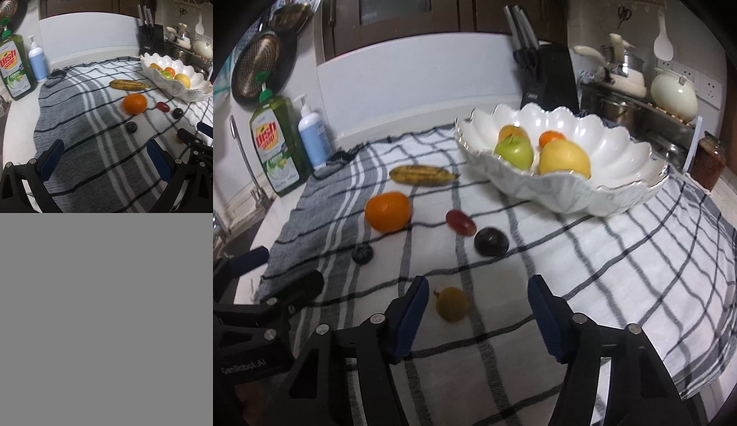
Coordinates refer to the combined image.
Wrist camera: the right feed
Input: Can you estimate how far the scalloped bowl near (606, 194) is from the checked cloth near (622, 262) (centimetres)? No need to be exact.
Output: 7 centimetres
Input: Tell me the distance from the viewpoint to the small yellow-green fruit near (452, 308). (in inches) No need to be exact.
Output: 5 inches
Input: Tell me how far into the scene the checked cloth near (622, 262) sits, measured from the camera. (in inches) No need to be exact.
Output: 6 inches
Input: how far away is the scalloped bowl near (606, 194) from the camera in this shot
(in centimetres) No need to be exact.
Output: 13 centimetres
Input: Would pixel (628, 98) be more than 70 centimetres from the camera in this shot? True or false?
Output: false
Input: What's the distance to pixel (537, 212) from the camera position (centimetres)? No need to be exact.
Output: 21 centimetres
